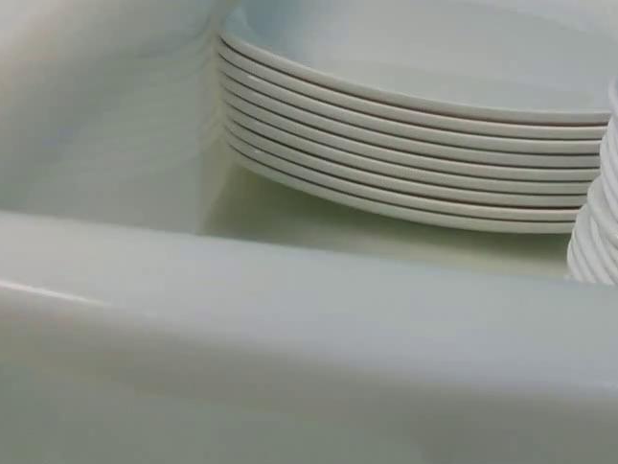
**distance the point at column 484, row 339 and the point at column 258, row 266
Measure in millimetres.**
45 millimetres

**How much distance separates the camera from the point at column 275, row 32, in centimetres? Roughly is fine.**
48 centimetres

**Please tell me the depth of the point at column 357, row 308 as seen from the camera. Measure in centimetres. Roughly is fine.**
15 centimetres

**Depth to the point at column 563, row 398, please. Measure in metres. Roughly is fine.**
0.14 metres

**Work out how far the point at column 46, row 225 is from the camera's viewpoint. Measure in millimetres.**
174 millimetres

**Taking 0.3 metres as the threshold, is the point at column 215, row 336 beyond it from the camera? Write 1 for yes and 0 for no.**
0

